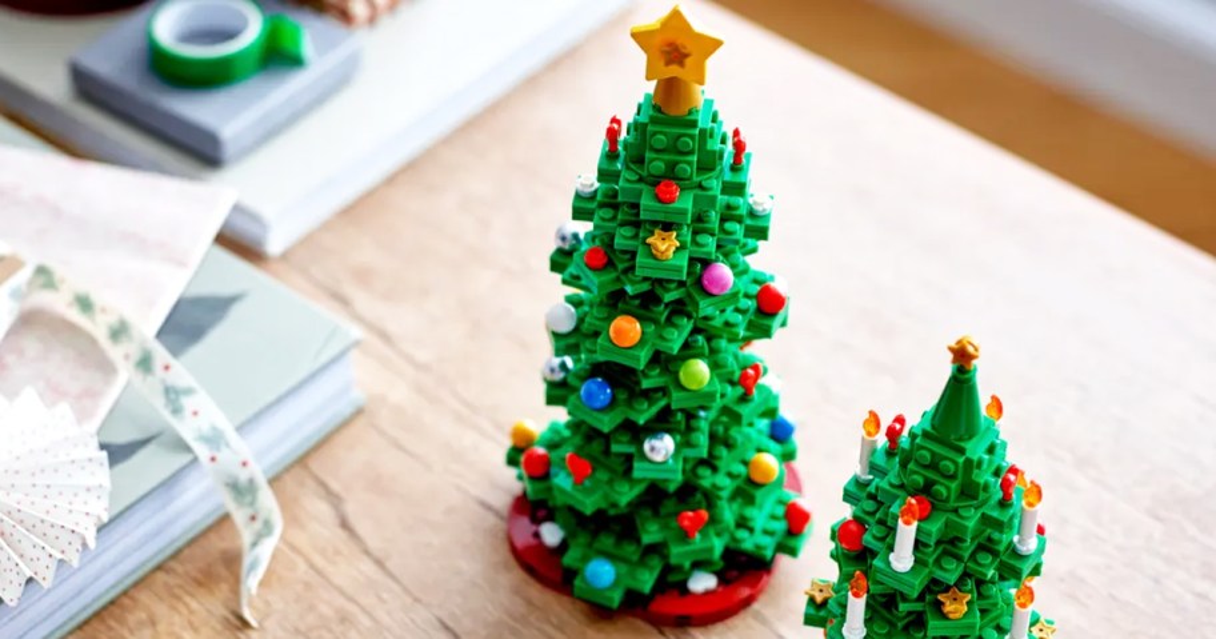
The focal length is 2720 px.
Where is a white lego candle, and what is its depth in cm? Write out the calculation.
Position in the image: (906, 538)
Edge pixels: (900, 571), (911, 498)
Apparent size = √((911 - 900)² + (571 - 498)²) = 74 px
Actual size ≈ 1.9 cm
Distance = focal length · actual size / apparent size = 2720 · 1.9 / 74 = 69.8 cm
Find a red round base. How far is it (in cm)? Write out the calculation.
Position in the image: (662, 600)
Edge pixels: (512, 550), (758, 595)
Apparent size = √((758 - 512)² + (595 - 550)²) = 250 px
Actual size ≈ 7.1 cm
Distance = focal length · actual size / apparent size = 2720 · 7.1 / 250 = 77.2 cm
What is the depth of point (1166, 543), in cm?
79.7
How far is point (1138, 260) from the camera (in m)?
0.886
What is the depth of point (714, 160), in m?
0.709
